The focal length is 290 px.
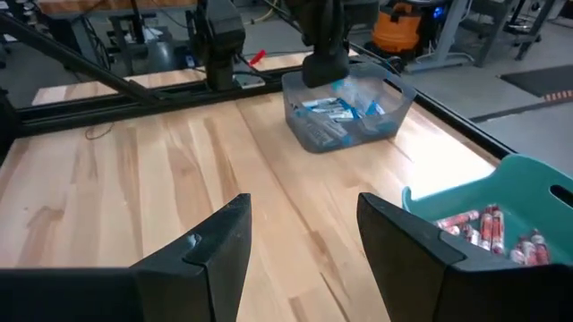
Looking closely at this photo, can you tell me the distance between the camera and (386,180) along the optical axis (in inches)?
16.72

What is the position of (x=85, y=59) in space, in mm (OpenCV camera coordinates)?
(-315, -156, 456)

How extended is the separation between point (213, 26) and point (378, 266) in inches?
19.35

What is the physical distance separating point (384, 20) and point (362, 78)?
266.5 centimetres

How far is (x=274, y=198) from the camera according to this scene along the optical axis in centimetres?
39.4

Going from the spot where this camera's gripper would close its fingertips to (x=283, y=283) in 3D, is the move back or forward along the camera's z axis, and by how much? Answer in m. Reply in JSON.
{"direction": "forward", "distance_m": 0.193}

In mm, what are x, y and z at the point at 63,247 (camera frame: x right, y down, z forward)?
(-252, 101, 327)

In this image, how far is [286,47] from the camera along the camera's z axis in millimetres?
3006

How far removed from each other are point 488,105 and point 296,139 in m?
2.42

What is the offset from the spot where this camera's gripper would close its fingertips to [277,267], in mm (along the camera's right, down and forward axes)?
(-20, 100, 207)

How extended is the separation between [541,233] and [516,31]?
3.68 meters

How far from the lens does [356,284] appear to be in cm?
30.3

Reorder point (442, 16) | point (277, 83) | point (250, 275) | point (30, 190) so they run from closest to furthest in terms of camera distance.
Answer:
point (250, 275)
point (30, 190)
point (277, 83)
point (442, 16)

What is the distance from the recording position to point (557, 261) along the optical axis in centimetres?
31.9

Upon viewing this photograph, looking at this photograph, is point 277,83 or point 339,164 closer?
point 339,164

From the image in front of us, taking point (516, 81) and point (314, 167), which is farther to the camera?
point (516, 81)

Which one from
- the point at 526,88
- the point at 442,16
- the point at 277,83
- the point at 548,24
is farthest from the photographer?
the point at 548,24

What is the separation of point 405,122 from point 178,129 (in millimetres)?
411

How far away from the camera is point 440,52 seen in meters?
2.73

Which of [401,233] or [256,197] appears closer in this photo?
[401,233]

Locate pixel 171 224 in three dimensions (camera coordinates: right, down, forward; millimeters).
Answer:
(-139, 81, 355)

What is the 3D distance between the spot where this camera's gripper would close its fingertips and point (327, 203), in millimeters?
285

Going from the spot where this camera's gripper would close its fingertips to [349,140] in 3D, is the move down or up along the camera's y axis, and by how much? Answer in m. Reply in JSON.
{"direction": "up", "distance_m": 0.047}

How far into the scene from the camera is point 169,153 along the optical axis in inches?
18.07

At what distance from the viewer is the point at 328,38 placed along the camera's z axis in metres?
0.39

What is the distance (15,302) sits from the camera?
3.4cm

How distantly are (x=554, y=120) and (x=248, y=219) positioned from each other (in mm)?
2881
